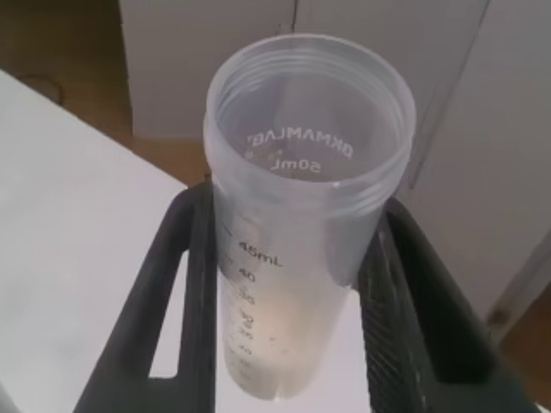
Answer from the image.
How far would I have to move to get from the point at (481, 157) to the point at (298, 145) in a straight line in mm? Return JSON.
Answer:
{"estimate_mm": 1026}
Quick one: depth of the point at (526, 110) in mm? Return JSON.
Answer:
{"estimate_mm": 939}
Please estimate how far the point at (465, 195) lies from the point at (338, 12). Answer in mm. Return JSON.
Answer:
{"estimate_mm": 468}
Depth comparison between the point at (338, 12) and the point at (338, 83): which is farther? Return JSON.
Answer:
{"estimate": "point at (338, 12)"}
Please determine how far apart the point at (338, 83) and the point at (152, 43) are. Answer in mm. Return JSON.
Answer:
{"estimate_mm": 1315}
Could you estimate how far the point at (481, 157) is from the camera in mm? Return JSON.
Answer:
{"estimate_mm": 1072}
